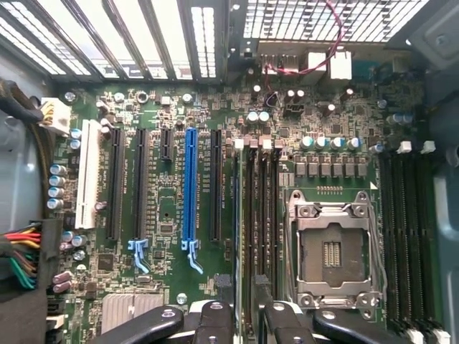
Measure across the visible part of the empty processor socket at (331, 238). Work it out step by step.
Physical span ≈ 8.0 cm
Edge pixels: (327, 202), (338, 302)
Span in the image = sqrt((338 - 327)^2 + (302 - 202)^2) = 101 px
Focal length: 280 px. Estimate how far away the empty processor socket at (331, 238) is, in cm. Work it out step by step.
Distance from the camera = focal length * physical span / span in the image = 280 * 8.0 / 101 = 22.2 cm
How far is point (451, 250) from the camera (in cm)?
22.4
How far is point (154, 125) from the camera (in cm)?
24.1
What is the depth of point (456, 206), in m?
0.225
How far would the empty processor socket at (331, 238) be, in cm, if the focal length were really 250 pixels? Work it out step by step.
Distance from the camera = focal length * physical span / span in the image = 250 * 8.0 / 101 = 19.8 cm
